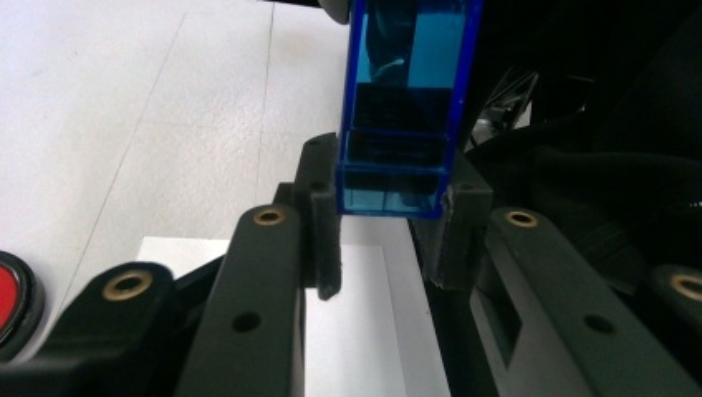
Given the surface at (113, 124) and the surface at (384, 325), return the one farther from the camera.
The surface at (113, 124).
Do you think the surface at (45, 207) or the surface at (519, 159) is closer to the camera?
The surface at (45, 207).
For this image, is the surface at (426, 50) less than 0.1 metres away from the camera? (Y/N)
Y.
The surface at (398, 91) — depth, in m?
Approximately 0.088 metres.
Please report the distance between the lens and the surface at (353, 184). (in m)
Approximately 0.095 metres.
